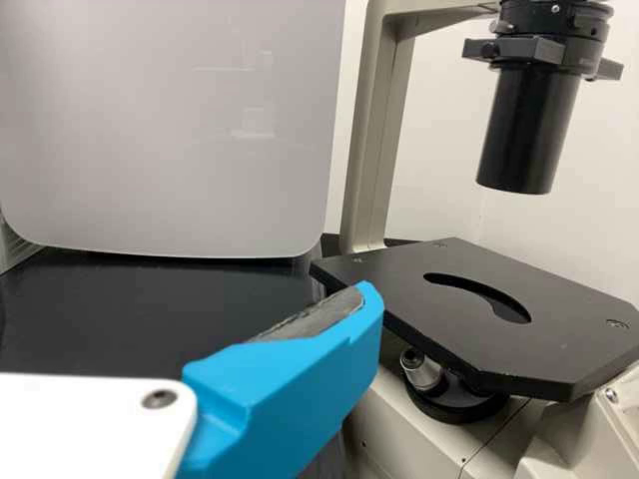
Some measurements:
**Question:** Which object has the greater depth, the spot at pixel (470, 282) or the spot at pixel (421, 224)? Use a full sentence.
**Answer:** Between the spot at pixel (470, 282) and the spot at pixel (421, 224), the more distant from the lens is the spot at pixel (421, 224).

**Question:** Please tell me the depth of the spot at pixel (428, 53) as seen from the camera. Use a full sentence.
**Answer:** From where the picture was taken, the spot at pixel (428, 53) is about 604 mm away.

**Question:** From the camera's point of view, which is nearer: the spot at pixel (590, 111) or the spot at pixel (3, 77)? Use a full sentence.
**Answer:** When the spot at pixel (590, 111) and the spot at pixel (3, 77) are compared by distance to the camera, the closer is the spot at pixel (3, 77).

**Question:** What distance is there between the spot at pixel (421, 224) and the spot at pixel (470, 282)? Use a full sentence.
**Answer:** A string stretched from the spot at pixel (421, 224) to the spot at pixel (470, 282) would measure 362 mm.

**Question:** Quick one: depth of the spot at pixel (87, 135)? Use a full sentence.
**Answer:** Along the camera's viewing axis, the spot at pixel (87, 135) is 351 mm out.

